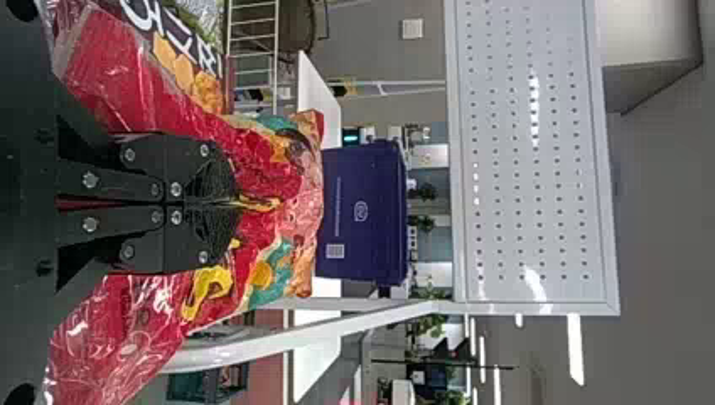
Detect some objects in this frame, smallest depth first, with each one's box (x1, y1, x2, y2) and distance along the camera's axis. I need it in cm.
green plant: [160, 0, 221, 49], 42.7 cm
white perforated metal panel: [445, 0, 619, 314], 46.9 cm
blue plastic box: [315, 142, 408, 285], 134.4 cm

